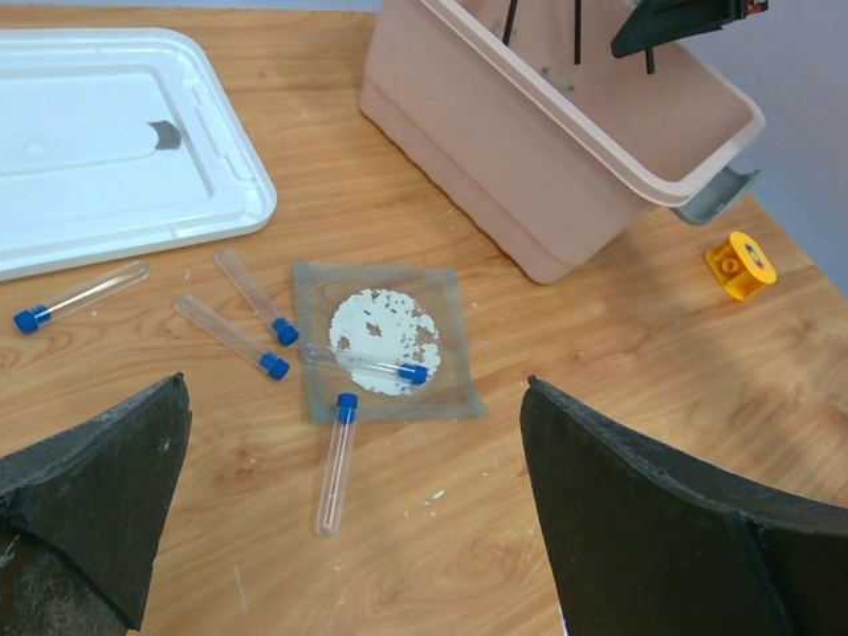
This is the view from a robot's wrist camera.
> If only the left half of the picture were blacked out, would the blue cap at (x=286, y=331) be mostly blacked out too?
yes
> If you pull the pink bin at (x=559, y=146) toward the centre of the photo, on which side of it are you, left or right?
left
